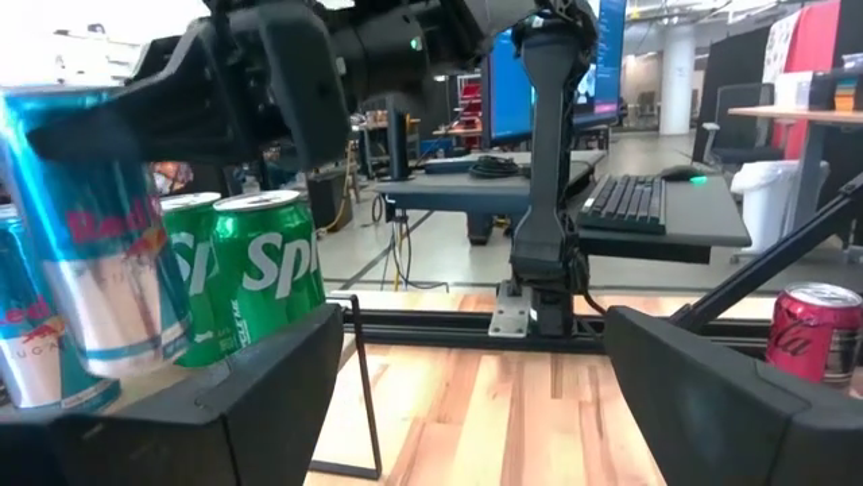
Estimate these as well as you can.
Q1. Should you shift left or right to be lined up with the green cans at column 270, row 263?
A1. Left, as far as I can tell.

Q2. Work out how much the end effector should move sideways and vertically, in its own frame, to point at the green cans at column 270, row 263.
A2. Shift 0.114 m to the left and 0.048 m down.

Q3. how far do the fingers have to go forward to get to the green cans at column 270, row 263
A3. Approx. 0.157 m.

